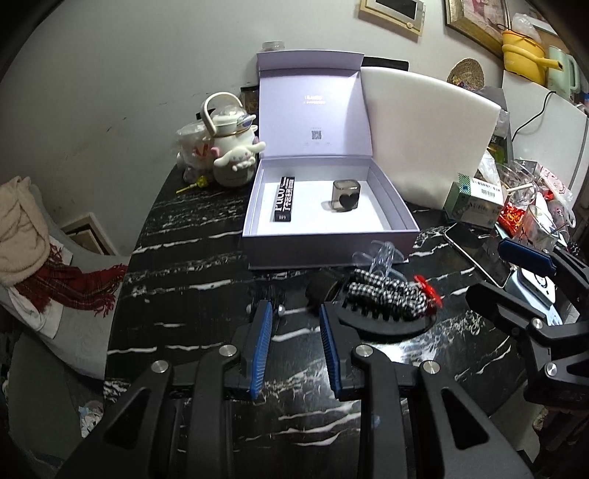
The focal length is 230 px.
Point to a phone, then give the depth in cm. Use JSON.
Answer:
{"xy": [475, 254], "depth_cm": 28.6}

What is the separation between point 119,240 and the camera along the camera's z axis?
74.6cm

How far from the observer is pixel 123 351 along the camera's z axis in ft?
0.673

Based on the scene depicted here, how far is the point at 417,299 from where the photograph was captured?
0.211 m

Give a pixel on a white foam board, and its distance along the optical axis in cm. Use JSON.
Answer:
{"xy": [427, 136], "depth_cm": 30.6}

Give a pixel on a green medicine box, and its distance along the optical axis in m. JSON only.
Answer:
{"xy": [475, 201], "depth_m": 0.300}

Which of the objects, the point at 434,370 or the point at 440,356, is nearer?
the point at 434,370

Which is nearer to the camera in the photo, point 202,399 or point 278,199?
point 202,399

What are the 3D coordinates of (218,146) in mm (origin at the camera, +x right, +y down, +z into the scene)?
(-137, -188, 366)

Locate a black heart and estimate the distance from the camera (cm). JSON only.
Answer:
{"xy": [345, 196], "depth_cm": 35.1}

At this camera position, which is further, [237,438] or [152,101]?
[152,101]

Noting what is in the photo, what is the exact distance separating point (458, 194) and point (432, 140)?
0.104m

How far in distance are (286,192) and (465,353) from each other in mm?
366

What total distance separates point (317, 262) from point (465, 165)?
322 mm

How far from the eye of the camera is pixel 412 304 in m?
0.209

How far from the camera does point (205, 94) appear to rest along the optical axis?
1.603 ft

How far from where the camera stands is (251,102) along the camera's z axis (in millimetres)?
500

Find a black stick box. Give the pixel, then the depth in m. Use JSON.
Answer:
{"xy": [285, 199], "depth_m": 0.367}

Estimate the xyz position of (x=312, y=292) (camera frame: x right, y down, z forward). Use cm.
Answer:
(2.0, 4.5, 23.3)

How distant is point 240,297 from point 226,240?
109mm

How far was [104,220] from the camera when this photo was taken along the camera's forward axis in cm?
66.4

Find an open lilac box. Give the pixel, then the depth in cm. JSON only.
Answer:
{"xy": [331, 241], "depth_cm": 26.4}

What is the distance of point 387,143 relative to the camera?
0.370 meters
